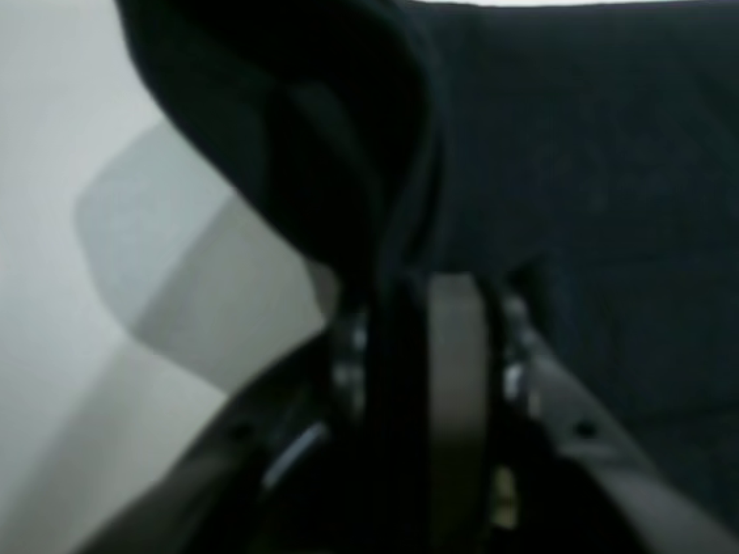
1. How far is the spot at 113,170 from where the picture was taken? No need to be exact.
18cm
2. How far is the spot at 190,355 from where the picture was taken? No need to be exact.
17cm
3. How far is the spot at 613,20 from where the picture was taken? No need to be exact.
18cm
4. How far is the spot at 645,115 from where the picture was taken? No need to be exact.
17cm
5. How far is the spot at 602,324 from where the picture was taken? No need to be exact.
16cm
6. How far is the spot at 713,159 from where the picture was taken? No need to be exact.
17cm
